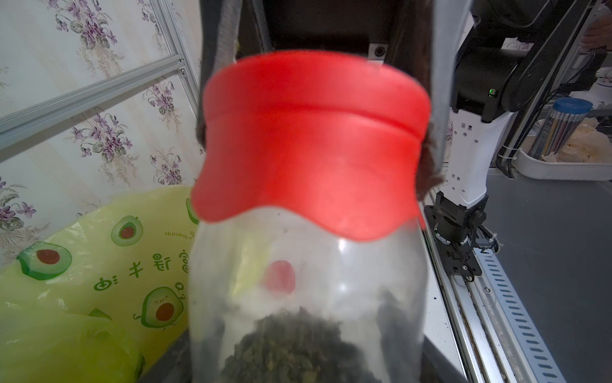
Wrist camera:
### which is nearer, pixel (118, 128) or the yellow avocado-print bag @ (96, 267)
The yellow avocado-print bag @ (96, 267) is nearer.

